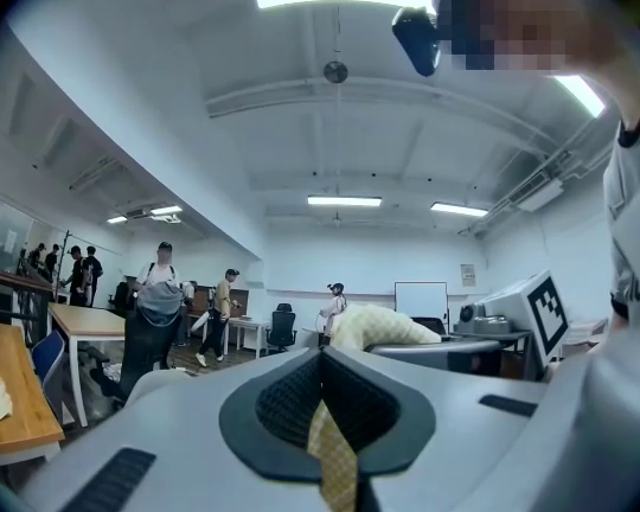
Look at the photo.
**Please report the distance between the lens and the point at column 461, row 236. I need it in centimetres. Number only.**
359.4

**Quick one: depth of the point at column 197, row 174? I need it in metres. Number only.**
1.707

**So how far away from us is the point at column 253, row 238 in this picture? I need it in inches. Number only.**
126.0

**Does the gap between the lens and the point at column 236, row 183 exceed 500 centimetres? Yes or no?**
No

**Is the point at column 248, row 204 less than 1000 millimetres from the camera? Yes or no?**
No

